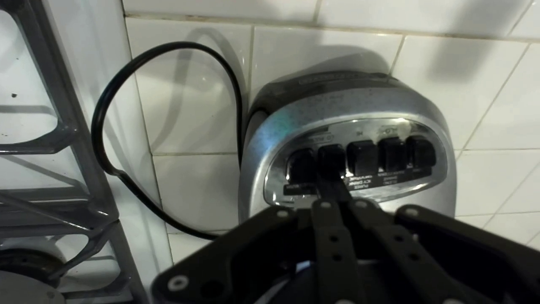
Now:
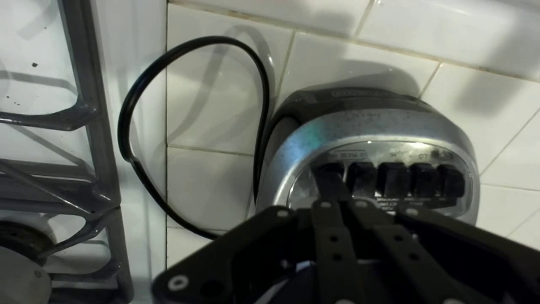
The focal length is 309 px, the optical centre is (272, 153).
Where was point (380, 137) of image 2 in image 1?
[344, 118]
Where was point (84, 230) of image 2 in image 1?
[88, 247]
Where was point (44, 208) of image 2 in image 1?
[47, 231]
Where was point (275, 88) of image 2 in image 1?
[245, 84]
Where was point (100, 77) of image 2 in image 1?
[75, 97]
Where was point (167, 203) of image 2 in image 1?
[163, 211]
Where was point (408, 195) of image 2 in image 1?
[380, 170]
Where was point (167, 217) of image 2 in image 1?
[165, 224]
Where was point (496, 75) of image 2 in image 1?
[463, 40]
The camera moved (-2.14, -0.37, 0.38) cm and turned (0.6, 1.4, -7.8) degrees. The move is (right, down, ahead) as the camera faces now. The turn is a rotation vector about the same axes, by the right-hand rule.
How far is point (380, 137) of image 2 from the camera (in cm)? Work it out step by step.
Same point in image 1: (344, 118)
Lens distortion: small
Corrected for the turn = (344, 118) rotated by (-0.6, -1.4, 7.8) degrees = (340, 131)
Parallax in x = 340 - 380 = -40 px
Pixels from centre = 340 - 272 = 68 px
Depth = (focal length × move right - pixels from centre × move ahead) / parallax = (309 × (-2.14) - 68 × 0.38) / (-40) = (-661.26 - 25.84) / (-40) = -687.1 / (-40) = 17.2 cm
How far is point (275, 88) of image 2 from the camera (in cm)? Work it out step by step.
Same point in image 1: (245, 84)
Lens distortion: small
Corrected for the turn = (245, 84) rotated by (-0.6, -1.4, 7.8) degrees = (247, 84)
Parallax in x = 247 - 275 = -28 px
Pixels from centre = 247 - 272 = -25 px
Depth = (focal length × move right - pixels from centre × move ahead) / parallax = (309 × (-2.14) - (-25) × 0.38) / (-28) = (-661.26 - (-9.5)) / (-28) = -651.76 / (-28) = 23.3 cm
